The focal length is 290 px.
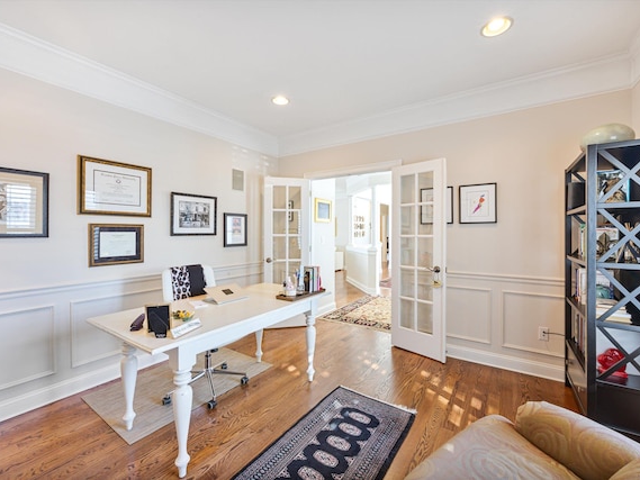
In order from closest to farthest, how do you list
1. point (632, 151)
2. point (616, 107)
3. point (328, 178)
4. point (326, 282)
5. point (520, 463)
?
1. point (520, 463)
2. point (632, 151)
3. point (616, 107)
4. point (328, 178)
5. point (326, 282)

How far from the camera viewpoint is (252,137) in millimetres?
3911

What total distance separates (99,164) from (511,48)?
339cm

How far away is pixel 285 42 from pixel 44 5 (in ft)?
4.70

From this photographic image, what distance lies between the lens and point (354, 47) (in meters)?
2.15

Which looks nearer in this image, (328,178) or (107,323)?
(107,323)

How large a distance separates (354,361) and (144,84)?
3302 mm

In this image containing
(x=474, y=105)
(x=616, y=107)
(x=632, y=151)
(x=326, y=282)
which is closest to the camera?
(x=632, y=151)

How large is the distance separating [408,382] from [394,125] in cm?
265

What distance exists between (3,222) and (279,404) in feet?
7.59

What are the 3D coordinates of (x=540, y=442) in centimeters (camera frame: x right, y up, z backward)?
(90, -82, -116)

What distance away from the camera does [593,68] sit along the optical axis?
2.28 m

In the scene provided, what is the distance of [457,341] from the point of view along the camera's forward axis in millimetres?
2975

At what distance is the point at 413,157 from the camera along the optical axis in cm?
320

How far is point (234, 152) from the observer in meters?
3.72

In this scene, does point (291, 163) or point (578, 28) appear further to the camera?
point (291, 163)

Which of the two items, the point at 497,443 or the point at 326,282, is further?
the point at 326,282

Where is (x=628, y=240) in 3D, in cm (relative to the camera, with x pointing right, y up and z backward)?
(172, 0, -157)

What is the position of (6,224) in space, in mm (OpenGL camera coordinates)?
(-2163, 109, -2113)

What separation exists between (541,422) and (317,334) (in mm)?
2732

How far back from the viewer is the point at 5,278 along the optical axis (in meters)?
2.12

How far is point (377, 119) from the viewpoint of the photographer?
340 centimetres

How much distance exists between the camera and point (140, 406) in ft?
7.24
